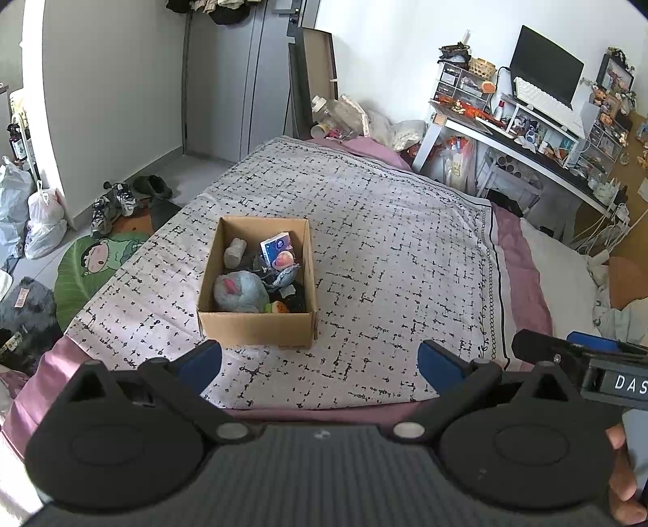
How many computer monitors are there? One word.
One
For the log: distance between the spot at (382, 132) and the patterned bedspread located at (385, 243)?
664 mm
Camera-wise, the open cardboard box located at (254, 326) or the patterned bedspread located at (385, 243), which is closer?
the open cardboard box
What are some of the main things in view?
Bed, cardboard box, desk, monitor, keyboard, shoes, plastic bags, green mat, door
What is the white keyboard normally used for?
It is used for typing on a computer.
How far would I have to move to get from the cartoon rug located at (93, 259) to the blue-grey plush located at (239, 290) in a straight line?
1046 mm
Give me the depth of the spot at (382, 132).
1084 mm
